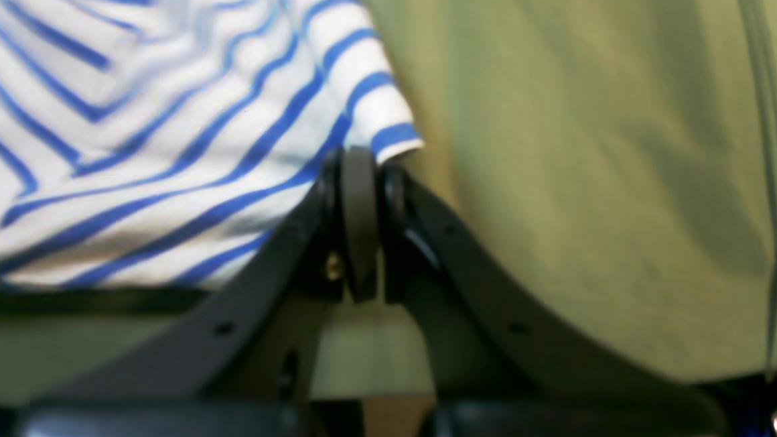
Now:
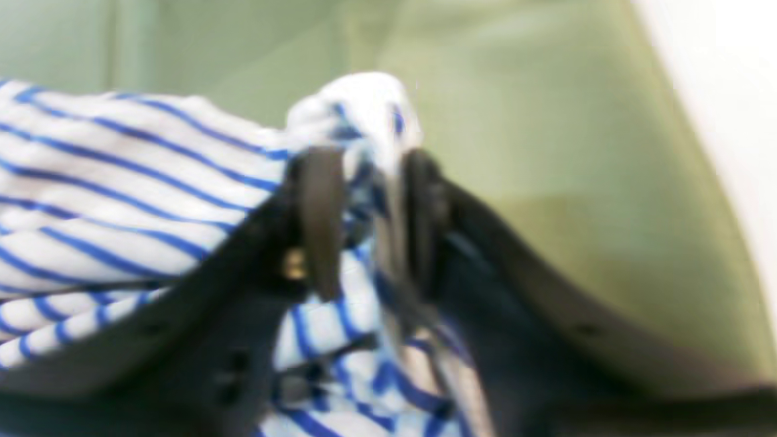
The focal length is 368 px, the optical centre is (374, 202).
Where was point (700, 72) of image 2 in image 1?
out of view
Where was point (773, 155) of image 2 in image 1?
out of view
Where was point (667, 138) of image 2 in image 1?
out of view
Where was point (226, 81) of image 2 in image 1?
out of view
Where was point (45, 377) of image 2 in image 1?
on the gripper
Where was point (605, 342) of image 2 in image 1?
on the gripper
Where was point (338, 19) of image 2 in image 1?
out of view
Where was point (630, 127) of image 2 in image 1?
out of view
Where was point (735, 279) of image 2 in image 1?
out of view
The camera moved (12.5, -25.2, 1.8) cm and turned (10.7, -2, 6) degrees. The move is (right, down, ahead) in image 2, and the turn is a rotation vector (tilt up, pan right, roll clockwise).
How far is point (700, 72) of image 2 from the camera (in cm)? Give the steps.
Match in image 1: out of view, so can't triangulate
Estimated depth ≈ 18.2 cm
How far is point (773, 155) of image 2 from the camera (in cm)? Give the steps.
Match in image 1: out of view, so can't triangulate
Estimated depth ≈ 16.6 cm
